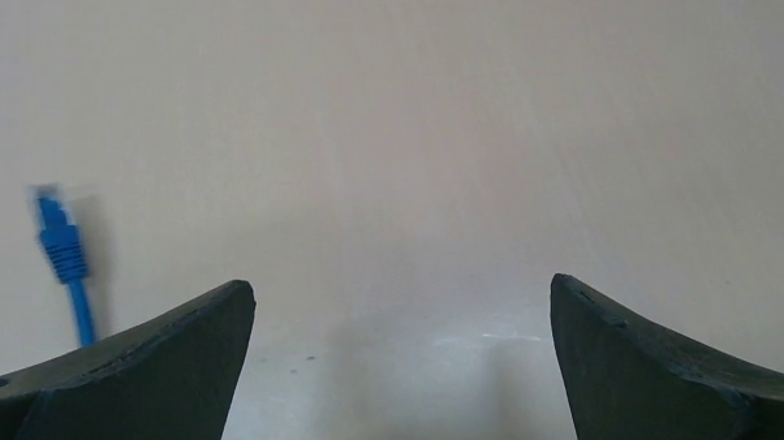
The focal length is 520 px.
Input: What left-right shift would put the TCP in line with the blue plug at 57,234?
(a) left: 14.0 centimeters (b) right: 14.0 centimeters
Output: (a)
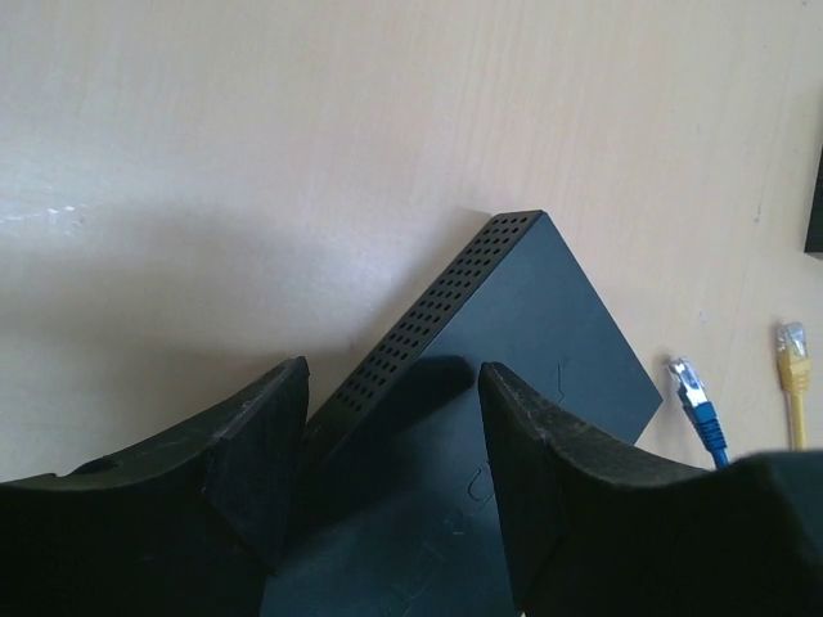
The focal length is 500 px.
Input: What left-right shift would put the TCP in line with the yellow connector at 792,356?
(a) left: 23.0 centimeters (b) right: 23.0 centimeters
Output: (b)
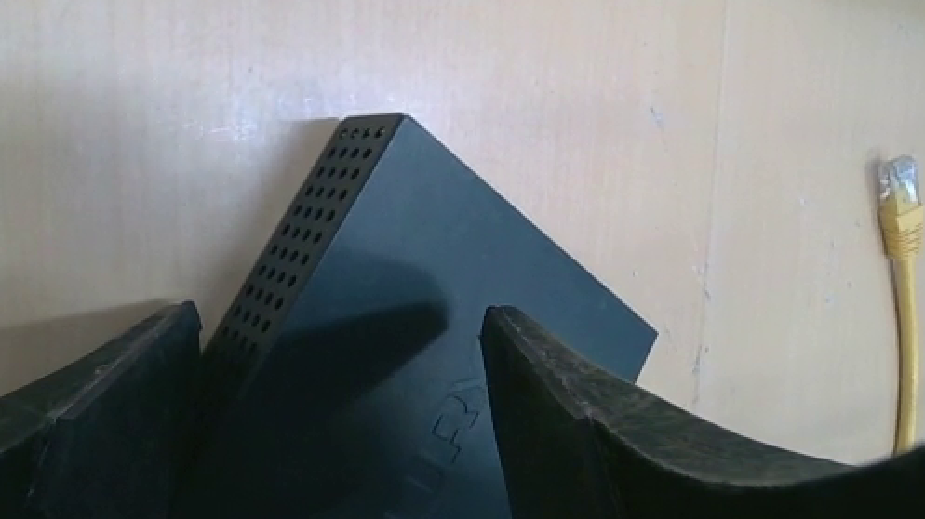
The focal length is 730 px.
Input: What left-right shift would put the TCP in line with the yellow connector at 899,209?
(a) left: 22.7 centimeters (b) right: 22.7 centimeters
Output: (b)
